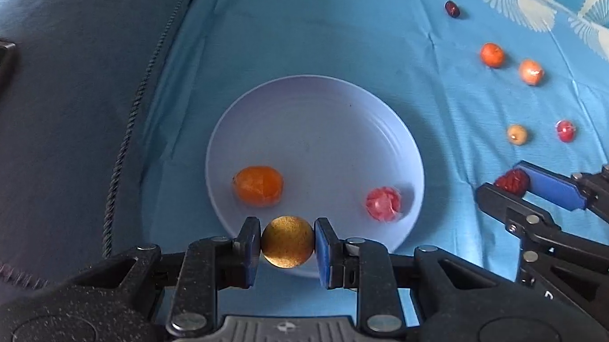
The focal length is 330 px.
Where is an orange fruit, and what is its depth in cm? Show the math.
Location: (257, 186)
Edges: (233, 186), (283, 186)
Size in pixels = 283 - 233 = 50 px
Real size: about 4.1 cm
Depth = focal length * real size / size in pixels = 330 * 4.1 / 50 = 27.1 cm
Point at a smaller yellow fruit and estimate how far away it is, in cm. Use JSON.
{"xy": [287, 238], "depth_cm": 12.8}
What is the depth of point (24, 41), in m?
0.167
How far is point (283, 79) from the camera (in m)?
0.329
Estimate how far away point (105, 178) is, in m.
0.226
